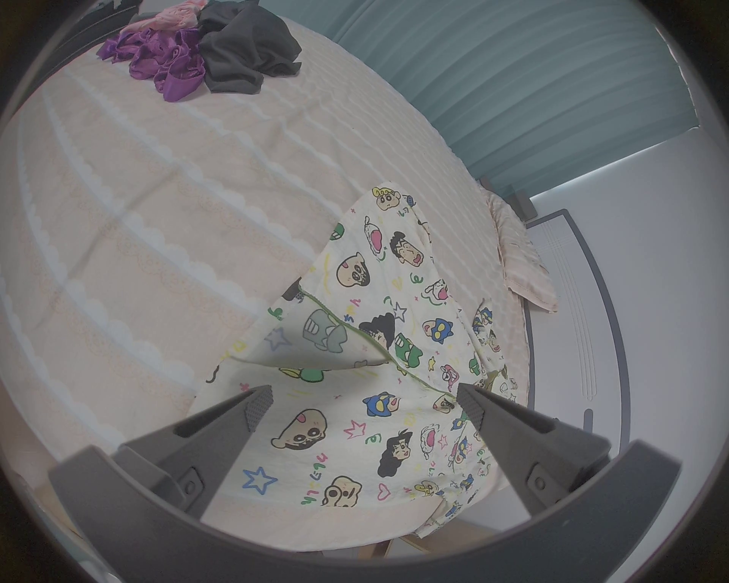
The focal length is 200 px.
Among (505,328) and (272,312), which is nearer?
(272,312)

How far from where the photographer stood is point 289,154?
0.22 metres

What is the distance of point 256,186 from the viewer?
182 mm

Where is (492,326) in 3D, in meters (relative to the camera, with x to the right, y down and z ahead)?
(0.324, 0.087, 0.436)

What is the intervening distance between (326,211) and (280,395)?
0.20 m

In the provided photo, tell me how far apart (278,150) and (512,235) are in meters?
1.00

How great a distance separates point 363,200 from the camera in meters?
0.27

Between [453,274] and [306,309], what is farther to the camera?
[453,274]

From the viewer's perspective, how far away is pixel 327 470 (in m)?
0.14

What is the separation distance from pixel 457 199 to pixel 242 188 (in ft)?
2.10

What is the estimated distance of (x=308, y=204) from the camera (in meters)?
0.22

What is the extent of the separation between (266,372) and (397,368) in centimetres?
14.3

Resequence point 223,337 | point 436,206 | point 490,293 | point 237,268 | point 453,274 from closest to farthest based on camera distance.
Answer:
point 223,337
point 237,268
point 453,274
point 436,206
point 490,293

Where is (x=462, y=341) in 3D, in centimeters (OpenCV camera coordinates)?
(16.9, 8.4, 30.6)

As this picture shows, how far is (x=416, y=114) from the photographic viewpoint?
2.351ft

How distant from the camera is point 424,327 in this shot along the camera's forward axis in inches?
10.97

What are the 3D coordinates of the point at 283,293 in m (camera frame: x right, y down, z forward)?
(-0.074, 0.002, 0.176)

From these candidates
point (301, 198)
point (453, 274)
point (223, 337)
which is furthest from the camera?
point (453, 274)

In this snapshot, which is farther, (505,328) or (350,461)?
(505,328)

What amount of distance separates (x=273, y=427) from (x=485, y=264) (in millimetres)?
663

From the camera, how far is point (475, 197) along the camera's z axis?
797 millimetres

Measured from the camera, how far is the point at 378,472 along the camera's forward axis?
17.0cm

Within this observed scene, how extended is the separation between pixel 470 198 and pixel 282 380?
91.8 cm
